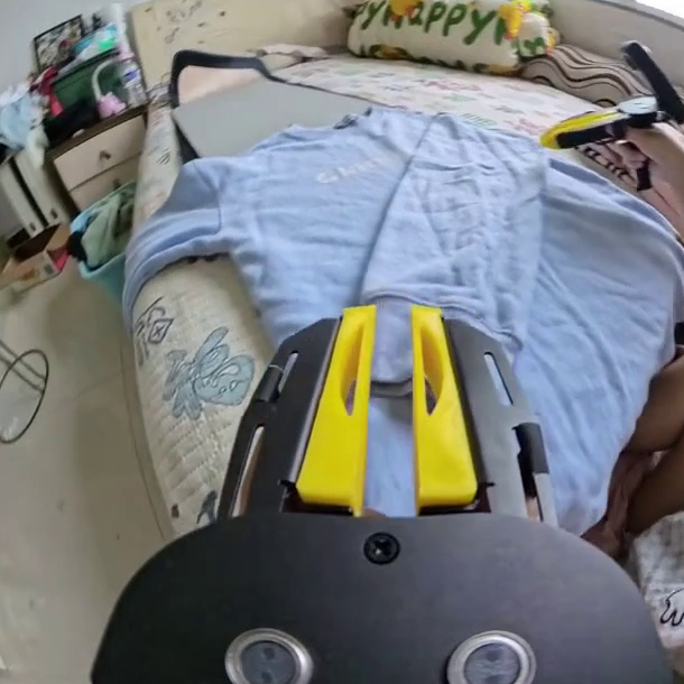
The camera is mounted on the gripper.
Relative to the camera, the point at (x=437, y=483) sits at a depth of 6.4 centimeters.
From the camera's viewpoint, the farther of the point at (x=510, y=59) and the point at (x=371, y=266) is the point at (x=510, y=59).
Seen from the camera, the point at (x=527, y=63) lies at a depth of 95.6 centimeters.
